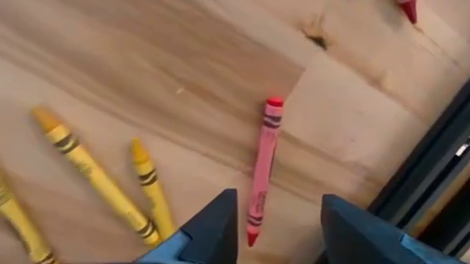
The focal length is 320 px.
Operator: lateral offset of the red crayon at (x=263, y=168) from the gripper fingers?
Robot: 0.008 m to the left.
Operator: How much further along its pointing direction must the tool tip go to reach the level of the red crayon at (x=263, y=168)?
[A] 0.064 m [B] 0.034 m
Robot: A
